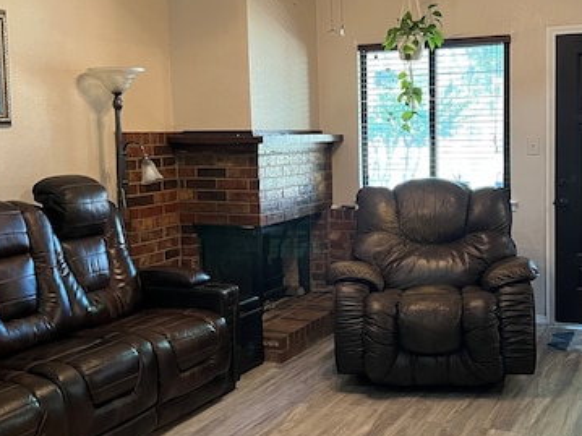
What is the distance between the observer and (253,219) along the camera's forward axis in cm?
462

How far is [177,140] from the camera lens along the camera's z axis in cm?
474

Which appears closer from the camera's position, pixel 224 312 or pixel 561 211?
pixel 224 312

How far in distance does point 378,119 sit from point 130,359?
113 inches

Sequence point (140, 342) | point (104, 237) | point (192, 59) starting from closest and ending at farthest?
point (140, 342), point (104, 237), point (192, 59)

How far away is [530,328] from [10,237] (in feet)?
8.21

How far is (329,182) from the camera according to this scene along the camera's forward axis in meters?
5.56

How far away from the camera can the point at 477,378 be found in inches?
146

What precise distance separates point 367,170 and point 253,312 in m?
1.69

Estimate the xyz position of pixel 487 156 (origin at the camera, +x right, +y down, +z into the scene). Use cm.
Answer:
(135, -43, 505)

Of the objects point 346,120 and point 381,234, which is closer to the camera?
point 381,234

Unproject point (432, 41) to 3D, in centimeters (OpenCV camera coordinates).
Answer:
(91, -114, 474)

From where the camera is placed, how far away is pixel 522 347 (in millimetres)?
3671

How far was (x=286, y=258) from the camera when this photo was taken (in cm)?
533

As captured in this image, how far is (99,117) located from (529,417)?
2.82m

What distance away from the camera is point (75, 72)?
4176mm

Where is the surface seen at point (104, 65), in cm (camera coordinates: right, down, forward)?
(-107, -88, 437)

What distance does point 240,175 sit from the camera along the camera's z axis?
462 cm

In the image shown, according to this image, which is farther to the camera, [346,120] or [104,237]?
[346,120]

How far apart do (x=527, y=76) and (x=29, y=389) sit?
11.8 feet

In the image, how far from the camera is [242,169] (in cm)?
461

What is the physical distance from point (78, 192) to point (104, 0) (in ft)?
4.17

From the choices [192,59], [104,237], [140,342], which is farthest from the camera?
[192,59]
